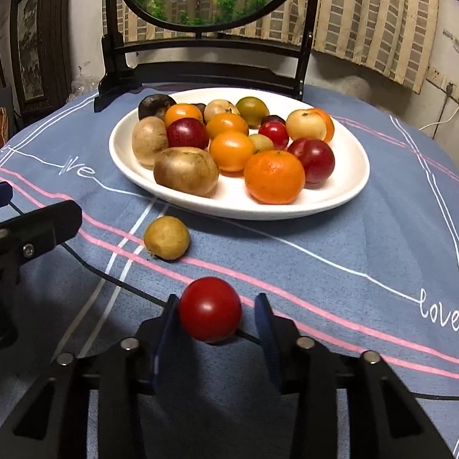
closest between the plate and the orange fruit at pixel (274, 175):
plate
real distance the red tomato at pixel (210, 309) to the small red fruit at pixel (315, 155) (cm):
13.7
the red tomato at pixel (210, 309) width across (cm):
3.1
